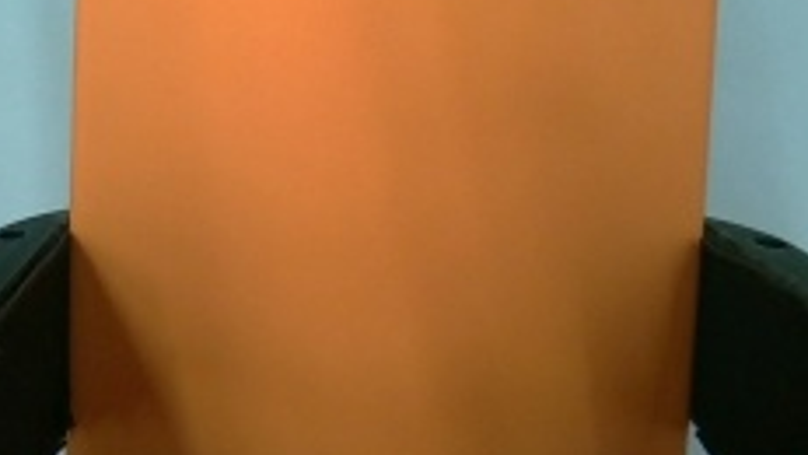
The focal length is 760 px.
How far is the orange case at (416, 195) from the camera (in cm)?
8.0
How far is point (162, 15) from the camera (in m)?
0.078
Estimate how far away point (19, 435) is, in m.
0.069
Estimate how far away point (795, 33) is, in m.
0.162
